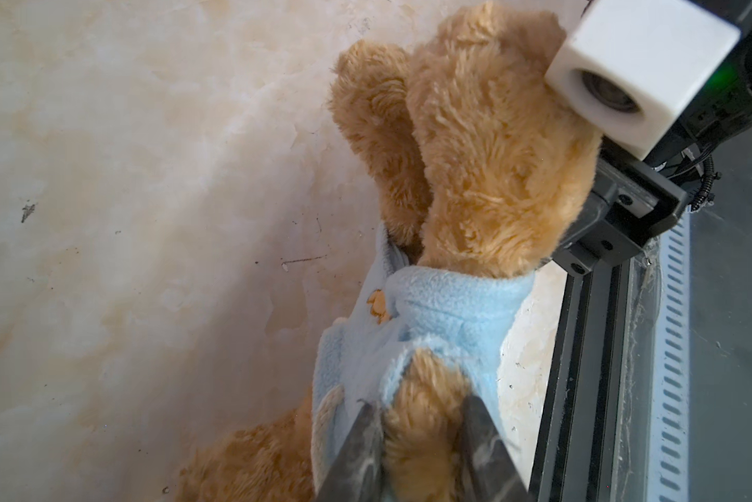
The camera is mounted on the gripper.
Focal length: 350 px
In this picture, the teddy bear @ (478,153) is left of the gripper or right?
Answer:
right
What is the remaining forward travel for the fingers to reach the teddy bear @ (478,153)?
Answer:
about 4.2 cm
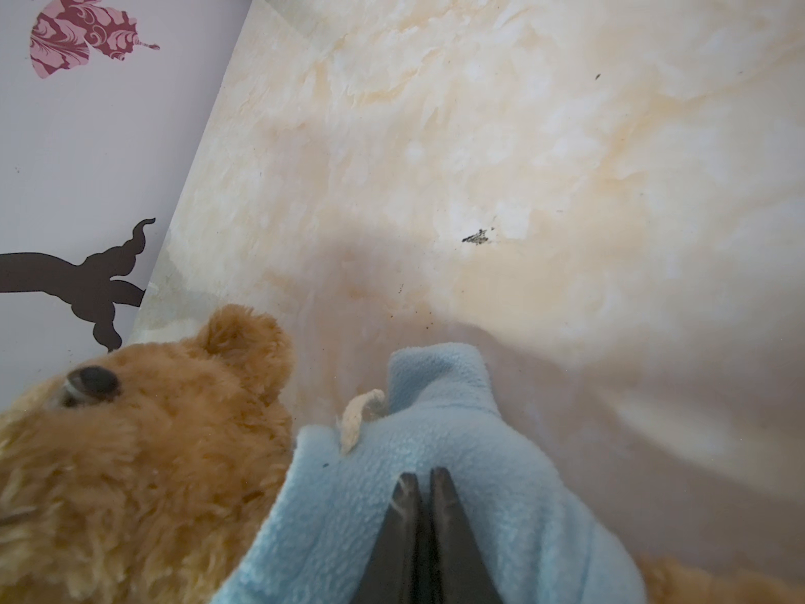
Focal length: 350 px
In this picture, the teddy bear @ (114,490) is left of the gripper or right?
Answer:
left
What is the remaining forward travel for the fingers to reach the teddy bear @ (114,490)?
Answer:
about 0.9 cm
